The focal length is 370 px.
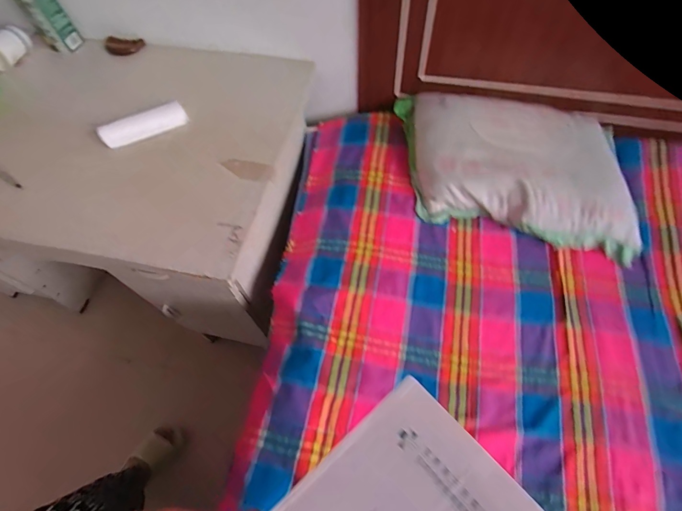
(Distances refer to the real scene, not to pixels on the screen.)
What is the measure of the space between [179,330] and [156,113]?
0.947 metres

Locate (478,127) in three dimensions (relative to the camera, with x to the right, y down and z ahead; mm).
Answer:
(266, -247, 719)

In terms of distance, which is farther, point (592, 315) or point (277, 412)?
point (592, 315)

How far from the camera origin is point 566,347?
2.007ft

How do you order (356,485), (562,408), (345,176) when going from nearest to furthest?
(356,485), (562,408), (345,176)

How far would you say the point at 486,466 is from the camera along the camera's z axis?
1.140 ft

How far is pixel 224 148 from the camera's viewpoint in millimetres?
697

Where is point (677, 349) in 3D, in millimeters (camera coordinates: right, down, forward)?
(550, 154, 608)

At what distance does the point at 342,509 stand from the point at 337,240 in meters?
0.452

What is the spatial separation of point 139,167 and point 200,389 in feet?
3.109

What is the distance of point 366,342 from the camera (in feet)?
2.025

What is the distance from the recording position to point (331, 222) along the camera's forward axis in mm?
734

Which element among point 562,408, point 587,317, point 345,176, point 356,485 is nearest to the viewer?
point 356,485

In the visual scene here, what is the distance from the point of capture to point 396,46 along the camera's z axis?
0.747m

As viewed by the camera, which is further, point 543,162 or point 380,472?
point 543,162

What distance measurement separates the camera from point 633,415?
542mm

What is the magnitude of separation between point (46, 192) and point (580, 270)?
967mm

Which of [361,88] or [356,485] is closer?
[356,485]

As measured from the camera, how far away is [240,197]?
63.2cm

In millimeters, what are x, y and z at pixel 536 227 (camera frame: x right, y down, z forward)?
(361, -53, 685)

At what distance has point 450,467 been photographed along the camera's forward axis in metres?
0.352

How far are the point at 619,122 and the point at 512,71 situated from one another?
0.243 m

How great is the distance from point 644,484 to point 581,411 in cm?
11.0
